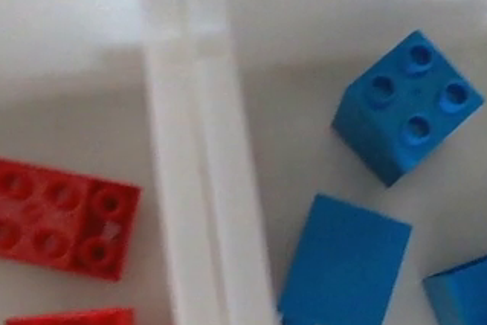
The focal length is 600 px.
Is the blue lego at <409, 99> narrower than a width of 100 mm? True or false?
True

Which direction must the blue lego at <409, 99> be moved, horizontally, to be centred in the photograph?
Left

